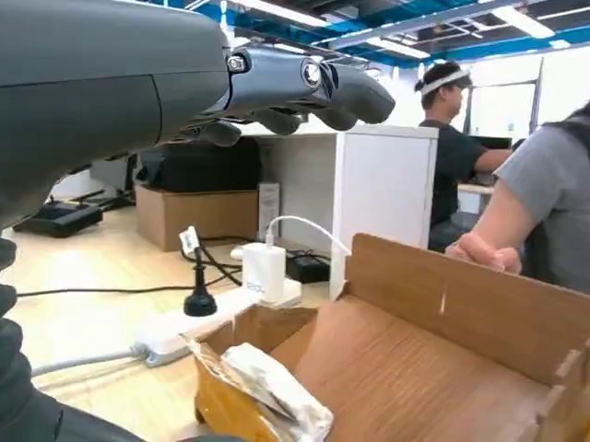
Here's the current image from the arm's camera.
[request] From the viewpoint of this shot, is the box at pixel (443, 342) under 5.3 in away?
A: Yes B: No
[reply] B: No
[request] Work out how far the surface at (423, 310) is from the box at pixel (443, 342).
A: 2 in B: 4 in C: 1 in D: 3 in
[reply] C: 1 in
[request] distance camera the surface at (423, 310)
A: 25 in B: 54 in C: 12 in
[reply] C: 12 in
[request] Depth of the surface at (493, 330) from the viewer?
A: 3 in B: 10 in C: 5 in
[reply] B: 10 in
[request] Estimate the real-world distance between the surface at (442, 336) and the surface at (509, 281).
A: 5 in B: 3 in C: 16 in D: 9 in
[reply] B: 3 in
